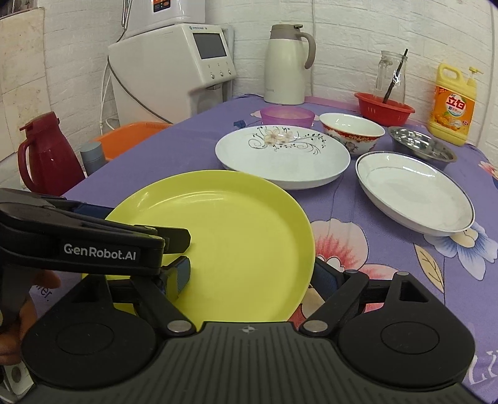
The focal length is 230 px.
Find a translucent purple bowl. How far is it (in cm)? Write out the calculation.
Position in the image: (296, 112)
Edges: (260, 113), (314, 118)
Size in the image = √((314 − 260)² + (118 − 113)²) = 54 px
Physical size ≈ 8.9 cm
Depth = focal length × physical size / size in the image = 230 × 8.9 / 54 = 37.9 cm
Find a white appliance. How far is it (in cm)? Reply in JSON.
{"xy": [179, 69], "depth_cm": 57.4}
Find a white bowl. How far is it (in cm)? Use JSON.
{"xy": [346, 125], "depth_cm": 36.3}
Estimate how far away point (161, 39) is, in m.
0.526
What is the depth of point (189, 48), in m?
0.524
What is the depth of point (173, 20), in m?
0.502
